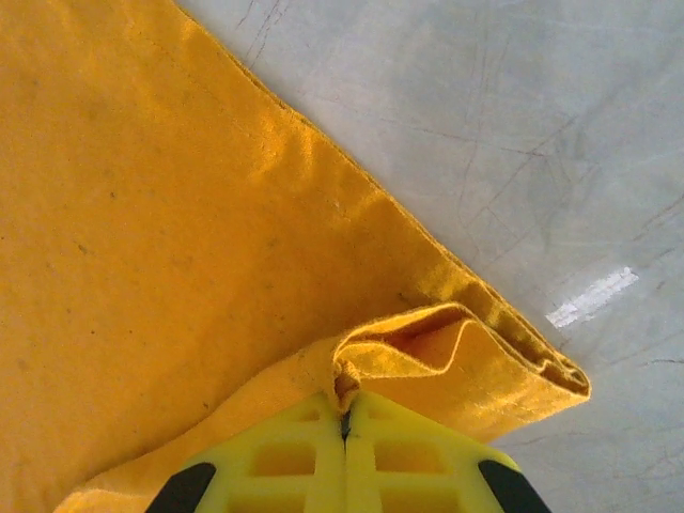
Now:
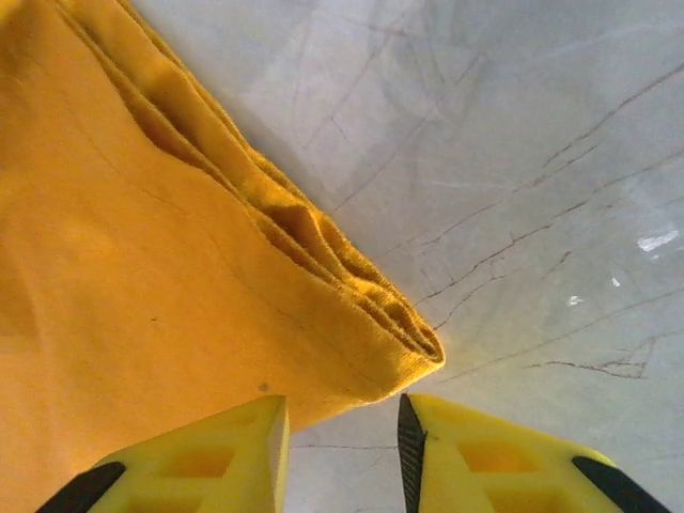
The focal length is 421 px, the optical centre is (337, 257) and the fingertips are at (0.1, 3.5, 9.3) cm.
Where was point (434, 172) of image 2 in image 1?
[562, 237]
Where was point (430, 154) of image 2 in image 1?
[559, 226]
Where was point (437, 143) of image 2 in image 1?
[565, 219]
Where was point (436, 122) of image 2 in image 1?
[564, 206]
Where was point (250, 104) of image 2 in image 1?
[428, 202]
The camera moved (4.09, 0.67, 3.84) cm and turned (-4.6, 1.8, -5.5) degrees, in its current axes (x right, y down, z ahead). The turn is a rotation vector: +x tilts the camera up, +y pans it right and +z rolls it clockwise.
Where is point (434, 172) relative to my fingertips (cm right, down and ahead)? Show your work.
Same point in image 1: (562, 237)
Lens distortion: small
Without the rotation = (562, 237) rotated by (4.6, -1.8, 5.5) degrees = (549, 224)
Shift in x = 549 - 434 = 115 px
Pixels from centre = 549 - 337 = 212 px
Depth = (focal length × move right - pixels from centre × move ahead) / shift = (421 × 4.09 - 212 × 3.84) / 115 = (1721.89 - 814.08) / 115 = 907.81 / 115 = 7.9 cm
Right of the camera = (x - centre x) × depth / focal length = (434 - 337) × 7.9 / 421 = 1.8 cm
Down from the camera = (y - centre y) × depth / focal length = (172 - 257) × 7.9 / 421 = -1.6 cm
Offset = (right, down, depth) - fingertips = (1.8, -1.6, 7.9) - (0.1, 3.5, 9.3) = (1.7, -5.1, -1.4) cm
If I closed now, would that point be between the fingertips? no
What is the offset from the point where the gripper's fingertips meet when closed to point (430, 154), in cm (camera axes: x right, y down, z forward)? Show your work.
Same point in image 1: (559, 226)
Lens distortion: small
Without the rotation = (559, 226) rotated by (4.6, -1.8, 5.5) degrees = (547, 213)
Shift in x = 547 - 430 = 117 px
Pixels from centre = 547 - 337 = 210 px
Depth = (focal length × move right - pixels from centre × move ahead) / shift = (421 × 4.09 - 210 × 3.84) / 117 = (1721.89 - 806.4) / 117 = 915.49 / 117 = 7.8 cm
Right of the camera = (x - centre x) × depth / focal length = (430 - 337) × 7.8 / 421 = 1.7 cm
Down from the camera = (y - centre y) × depth / focal length = (154 - 257) × 7.8 / 421 = -1.9 cm
Offset = (right, down, depth) - fingertips = (1.7, -1.9, 7.8) - (0.1, 3.5, 9.3) = (1.6, -5.4, -1.5) cm
If I closed now, would that point be between the fingertips? no
